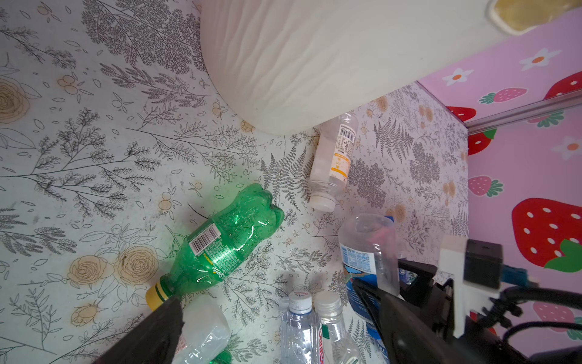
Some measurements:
Edge to edge, the green bottle at (215, 249) spans 56 millimeters.
Between the green bottle at (215, 249) and the white-labelled bottle at (332, 161), the one that lies farther from the camera is the white-labelled bottle.
